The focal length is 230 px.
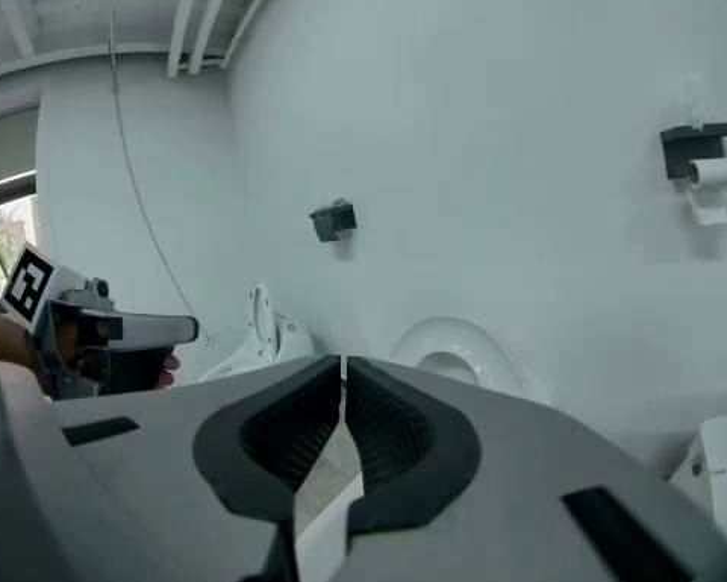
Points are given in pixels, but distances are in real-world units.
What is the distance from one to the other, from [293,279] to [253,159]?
34.02 inches

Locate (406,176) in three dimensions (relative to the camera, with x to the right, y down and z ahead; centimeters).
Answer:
(14.4, -36.0, 67.0)

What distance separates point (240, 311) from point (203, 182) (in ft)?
3.360

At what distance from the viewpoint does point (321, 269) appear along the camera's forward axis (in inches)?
45.76

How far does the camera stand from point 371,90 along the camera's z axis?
0.600m

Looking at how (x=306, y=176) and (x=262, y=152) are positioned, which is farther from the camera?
(x=262, y=152)

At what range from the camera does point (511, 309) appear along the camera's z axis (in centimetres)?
61.5

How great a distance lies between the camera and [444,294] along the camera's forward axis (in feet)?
2.455

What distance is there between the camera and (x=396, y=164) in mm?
674

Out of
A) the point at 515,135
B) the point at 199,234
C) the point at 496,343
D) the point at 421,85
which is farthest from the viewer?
the point at 199,234

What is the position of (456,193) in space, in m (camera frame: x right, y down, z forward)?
(0.269, -0.268, 0.592)

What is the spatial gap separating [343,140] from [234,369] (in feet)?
4.285

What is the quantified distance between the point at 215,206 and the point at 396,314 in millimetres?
1488

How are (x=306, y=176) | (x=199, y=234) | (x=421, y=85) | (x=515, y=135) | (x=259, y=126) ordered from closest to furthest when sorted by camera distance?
(x=515, y=135) → (x=421, y=85) → (x=306, y=176) → (x=259, y=126) → (x=199, y=234)

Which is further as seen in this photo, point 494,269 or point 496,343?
point 494,269

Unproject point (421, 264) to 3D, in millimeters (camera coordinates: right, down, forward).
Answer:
(197, -86, 764)

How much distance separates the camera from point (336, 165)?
2.743ft

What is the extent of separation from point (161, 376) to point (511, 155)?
0.750m

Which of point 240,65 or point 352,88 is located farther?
point 240,65

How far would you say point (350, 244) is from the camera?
0.956 meters

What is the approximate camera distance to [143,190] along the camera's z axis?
3.479 feet

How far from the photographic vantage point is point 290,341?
111.3 cm

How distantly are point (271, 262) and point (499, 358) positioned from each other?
1.501 m
